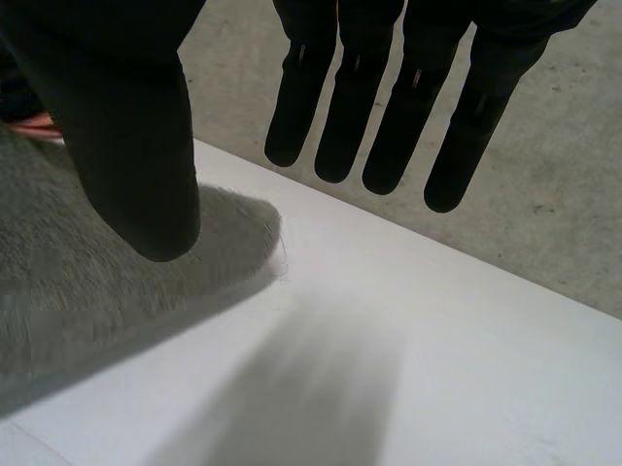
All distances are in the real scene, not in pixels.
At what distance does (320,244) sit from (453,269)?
0.199 metres

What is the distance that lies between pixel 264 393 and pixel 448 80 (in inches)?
19.92

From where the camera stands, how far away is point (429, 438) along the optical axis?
0.257 m

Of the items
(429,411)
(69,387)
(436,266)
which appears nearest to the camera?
(69,387)

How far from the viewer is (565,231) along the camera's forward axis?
561mm

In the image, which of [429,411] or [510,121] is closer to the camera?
[429,411]

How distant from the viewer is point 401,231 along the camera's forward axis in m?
0.605

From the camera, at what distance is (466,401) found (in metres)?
0.300

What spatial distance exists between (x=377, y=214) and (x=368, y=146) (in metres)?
0.115

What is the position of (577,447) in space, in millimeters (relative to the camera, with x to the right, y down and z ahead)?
(206, 166, 290)

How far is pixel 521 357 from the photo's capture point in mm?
378

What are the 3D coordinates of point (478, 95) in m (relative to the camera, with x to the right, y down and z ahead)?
(0.054, -0.042, 0.120)

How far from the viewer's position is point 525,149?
551 mm

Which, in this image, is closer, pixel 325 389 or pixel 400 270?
pixel 325 389

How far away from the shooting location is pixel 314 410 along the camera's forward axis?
250 millimetres

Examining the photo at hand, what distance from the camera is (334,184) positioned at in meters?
0.666

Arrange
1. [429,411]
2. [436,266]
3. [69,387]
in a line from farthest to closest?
[436,266] → [429,411] → [69,387]

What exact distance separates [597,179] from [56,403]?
2.137 ft

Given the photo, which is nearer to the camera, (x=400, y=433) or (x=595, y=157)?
(x=400, y=433)

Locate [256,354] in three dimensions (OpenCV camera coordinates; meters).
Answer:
(-0.037, 0.091, 0.277)

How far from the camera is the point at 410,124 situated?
13.8 centimetres

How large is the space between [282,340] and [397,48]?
0.475 metres

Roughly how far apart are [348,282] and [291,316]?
99mm
